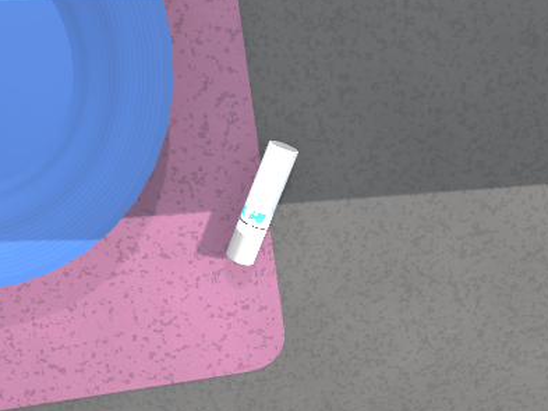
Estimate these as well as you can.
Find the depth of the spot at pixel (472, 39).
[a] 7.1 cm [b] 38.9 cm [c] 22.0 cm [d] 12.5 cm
c
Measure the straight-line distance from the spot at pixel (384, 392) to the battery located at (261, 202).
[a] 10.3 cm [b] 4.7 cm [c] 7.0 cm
a
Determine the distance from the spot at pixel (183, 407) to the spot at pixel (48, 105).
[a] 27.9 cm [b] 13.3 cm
b
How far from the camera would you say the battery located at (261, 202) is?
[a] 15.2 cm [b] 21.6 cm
b
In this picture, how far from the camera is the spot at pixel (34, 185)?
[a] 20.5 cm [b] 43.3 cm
a
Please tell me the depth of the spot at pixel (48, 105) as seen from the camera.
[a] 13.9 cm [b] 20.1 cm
b
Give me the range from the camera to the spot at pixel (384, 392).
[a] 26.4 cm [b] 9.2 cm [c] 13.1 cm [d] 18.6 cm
a
